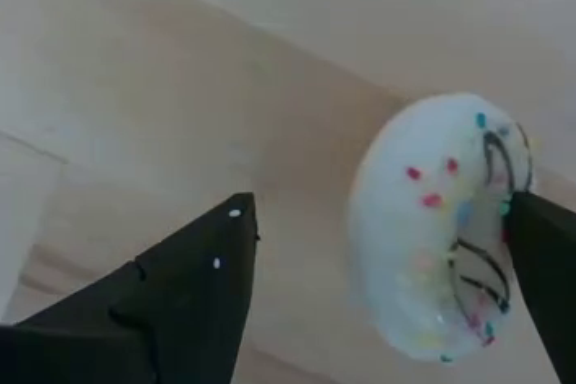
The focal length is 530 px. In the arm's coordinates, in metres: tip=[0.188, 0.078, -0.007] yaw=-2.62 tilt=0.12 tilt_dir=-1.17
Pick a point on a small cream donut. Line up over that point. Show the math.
Small cream donut: at (436, 225)
Going straight down, the gripper lands at: (381, 212)
Offset right in the image ≈ 0.011 m
Offset up in the image ≈ -0.002 m
Image right, in the arm's axes = (cos(yaw), sin(yaw)) = (cos(-2.62), sin(-2.62)) = (-0.867, -0.498)
Image up, in the arm's axes = (-sin(yaw), cos(yaw)) = (0.498, -0.867)
Move = offset right × image right + offset up × image up = 0.011 × (-0.867, -0.498) + (-0.002) × (0.498, -0.867) = (-0.011, -0.004) m
Goal = tip + move = (0.188, 0.078) + (-0.011, -0.004) = (0.177, 0.074) m
Distance to move = √((-0.011)² + (-0.004)²) = 0.012 m
Lined up to begin with (within 0.02 m)? 0.012 < 0.02, so yes
